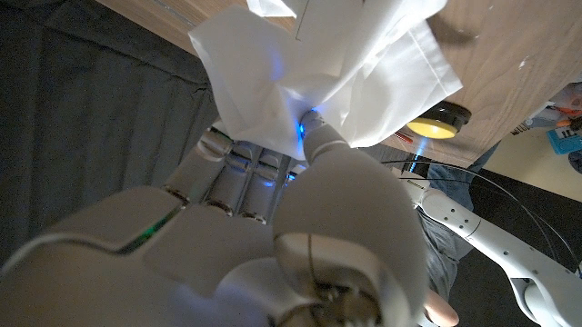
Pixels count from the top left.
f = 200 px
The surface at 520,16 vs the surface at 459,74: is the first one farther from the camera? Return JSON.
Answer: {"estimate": false}
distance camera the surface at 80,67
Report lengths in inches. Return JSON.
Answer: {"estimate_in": 21}
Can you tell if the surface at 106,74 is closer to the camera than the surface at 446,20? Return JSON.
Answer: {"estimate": false}
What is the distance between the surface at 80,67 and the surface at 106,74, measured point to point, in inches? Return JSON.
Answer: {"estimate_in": 2}
